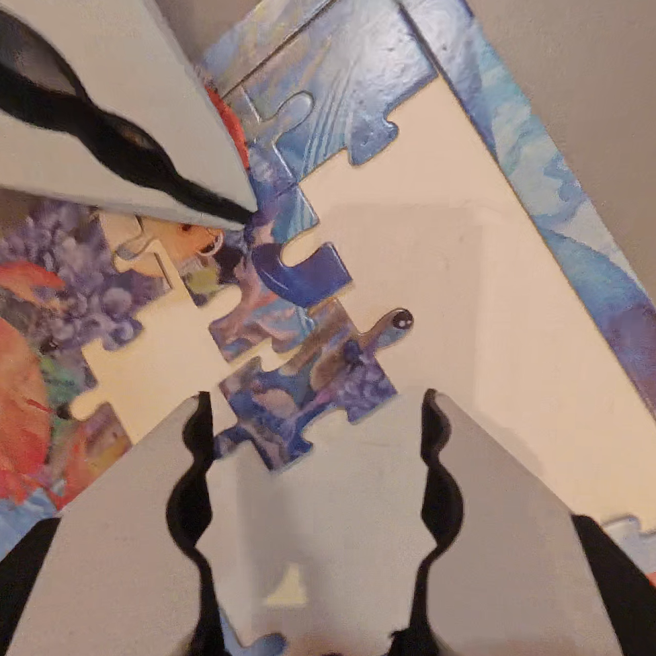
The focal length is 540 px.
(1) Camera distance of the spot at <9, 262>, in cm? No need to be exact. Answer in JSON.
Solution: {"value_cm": 20}
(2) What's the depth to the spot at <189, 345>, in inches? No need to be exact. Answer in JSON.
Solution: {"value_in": 7}
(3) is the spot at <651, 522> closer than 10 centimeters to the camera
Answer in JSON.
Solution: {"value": false}
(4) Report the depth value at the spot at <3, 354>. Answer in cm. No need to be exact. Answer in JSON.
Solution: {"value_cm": 19}
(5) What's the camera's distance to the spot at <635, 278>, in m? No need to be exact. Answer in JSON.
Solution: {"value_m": 0.15}
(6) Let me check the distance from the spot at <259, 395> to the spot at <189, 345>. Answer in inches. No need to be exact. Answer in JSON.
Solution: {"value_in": 1}
